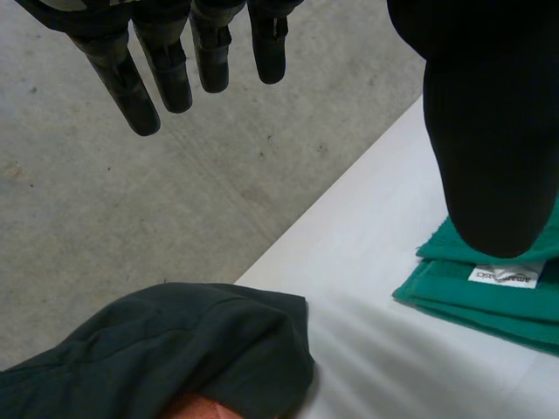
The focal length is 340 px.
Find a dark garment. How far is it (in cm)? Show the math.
Pixel: (175, 350)
Opposite edges: (46, 350), (308, 350)
Size in the image = 308 − 46 = 262 px
Real size ≈ 20.9 cm
Depth = focal length × real size / size in the image = 340 × 20.9 / 262 = 27.1 cm
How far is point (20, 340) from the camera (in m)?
0.577
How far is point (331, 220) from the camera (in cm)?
58.3
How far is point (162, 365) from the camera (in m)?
0.247
